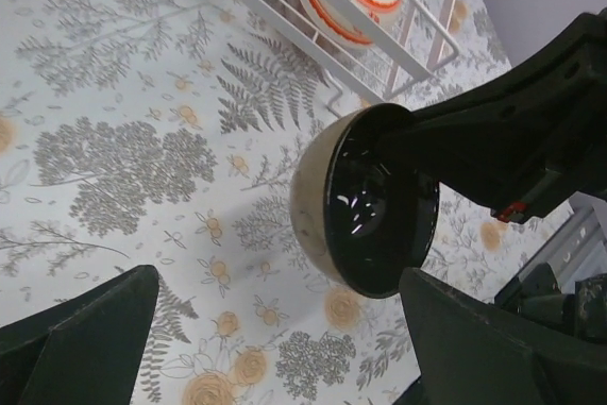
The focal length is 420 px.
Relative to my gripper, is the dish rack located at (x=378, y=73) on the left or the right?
right

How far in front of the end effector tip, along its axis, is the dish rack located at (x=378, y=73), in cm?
35.7

